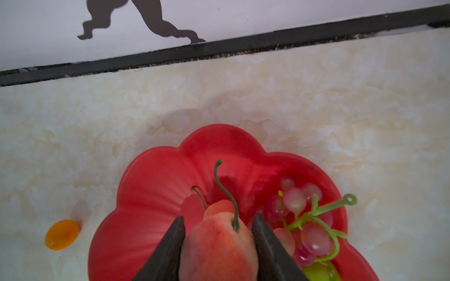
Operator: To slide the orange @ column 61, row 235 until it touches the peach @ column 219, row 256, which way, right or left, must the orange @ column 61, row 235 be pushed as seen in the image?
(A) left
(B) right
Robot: B
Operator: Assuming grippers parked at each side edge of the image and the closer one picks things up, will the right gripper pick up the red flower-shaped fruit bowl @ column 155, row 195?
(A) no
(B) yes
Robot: A
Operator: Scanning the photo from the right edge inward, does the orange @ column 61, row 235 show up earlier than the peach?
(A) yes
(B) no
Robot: B
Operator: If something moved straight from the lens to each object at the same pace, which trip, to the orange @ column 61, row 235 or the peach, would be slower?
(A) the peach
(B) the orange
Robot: B
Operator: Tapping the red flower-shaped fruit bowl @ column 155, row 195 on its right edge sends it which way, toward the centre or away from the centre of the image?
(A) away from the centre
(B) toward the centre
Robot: A
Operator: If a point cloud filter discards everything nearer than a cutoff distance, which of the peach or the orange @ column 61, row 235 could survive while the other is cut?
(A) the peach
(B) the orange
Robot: B
